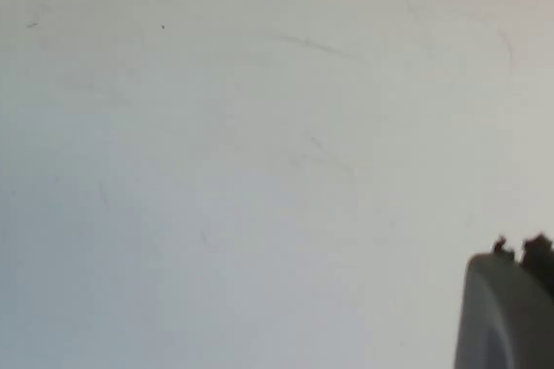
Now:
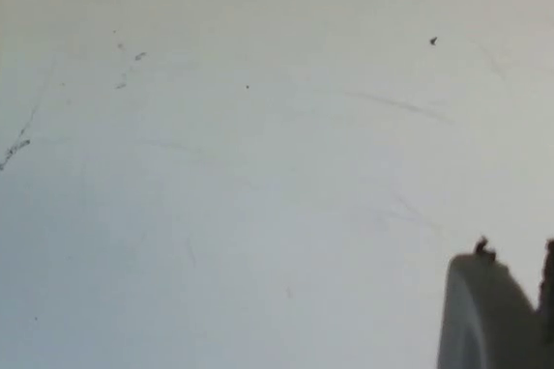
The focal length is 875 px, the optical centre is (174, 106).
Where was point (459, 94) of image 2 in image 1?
[376, 35]
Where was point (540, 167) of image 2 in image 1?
[453, 110]
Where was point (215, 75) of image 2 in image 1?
[129, 15]
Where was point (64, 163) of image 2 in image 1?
out of view
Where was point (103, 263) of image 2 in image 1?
[12, 208]
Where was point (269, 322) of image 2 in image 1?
[181, 266]
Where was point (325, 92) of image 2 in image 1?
[241, 33]
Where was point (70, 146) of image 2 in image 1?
out of view
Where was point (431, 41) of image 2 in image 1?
out of view
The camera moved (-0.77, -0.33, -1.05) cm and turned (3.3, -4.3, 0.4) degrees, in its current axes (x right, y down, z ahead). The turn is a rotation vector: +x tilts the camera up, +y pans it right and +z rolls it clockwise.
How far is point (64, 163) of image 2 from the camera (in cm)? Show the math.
Match in image 1: out of view, so can't triangulate
Estimated depth ≈ 33.8 cm
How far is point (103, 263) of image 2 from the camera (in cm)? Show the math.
Match in image 1: (12, 208)
Lens distortion: small
Without the rotation = (12, 208) rotated by (-3.3, 4.3, -0.4) degrees = (79, 259)
Parallax in x = 79 - 103 = -24 px
Pixels from centre = 79 - 174 = -95 px
Depth = (focal length · move right - pixels from centre · move ahead) / parallax = (875 · (-0.77) - (-95) · (-1.05)) / (-24) = (-673.75 - 99.75) / (-24) = -773.5 / (-24) = 32.2 cm
